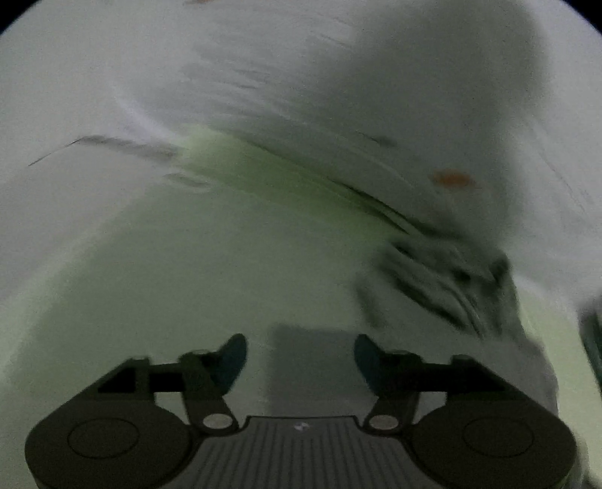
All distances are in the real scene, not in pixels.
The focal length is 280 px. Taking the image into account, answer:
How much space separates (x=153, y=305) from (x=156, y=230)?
11.1 cm

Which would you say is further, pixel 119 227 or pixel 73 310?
pixel 119 227

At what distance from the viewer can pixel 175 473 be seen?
3.9 cm

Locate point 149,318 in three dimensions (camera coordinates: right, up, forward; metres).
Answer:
(-0.128, -0.042, 0.209)

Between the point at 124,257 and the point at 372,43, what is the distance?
0.37 metres

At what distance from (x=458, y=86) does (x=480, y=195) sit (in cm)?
17.1

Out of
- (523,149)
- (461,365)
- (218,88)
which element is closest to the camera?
(461,365)

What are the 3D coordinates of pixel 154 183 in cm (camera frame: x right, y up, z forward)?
(-21.7, 12.9, 36.2)

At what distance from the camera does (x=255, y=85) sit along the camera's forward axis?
327mm

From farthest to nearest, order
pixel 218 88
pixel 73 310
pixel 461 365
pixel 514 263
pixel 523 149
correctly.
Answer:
pixel 514 263
pixel 218 88
pixel 523 149
pixel 73 310
pixel 461 365

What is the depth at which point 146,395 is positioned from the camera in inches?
2.64

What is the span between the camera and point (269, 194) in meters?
0.42

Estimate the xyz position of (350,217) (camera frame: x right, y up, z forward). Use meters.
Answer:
(0.081, 0.083, 0.437)

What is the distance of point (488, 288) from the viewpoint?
1.236 ft

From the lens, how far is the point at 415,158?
350mm

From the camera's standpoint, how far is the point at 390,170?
0.38m

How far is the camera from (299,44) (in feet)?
0.88

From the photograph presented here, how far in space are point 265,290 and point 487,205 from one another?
362 millimetres

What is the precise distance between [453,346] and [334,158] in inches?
12.03

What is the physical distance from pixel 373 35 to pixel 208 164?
0.32 metres

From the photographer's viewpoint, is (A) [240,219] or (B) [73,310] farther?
(A) [240,219]

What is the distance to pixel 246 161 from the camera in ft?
1.37
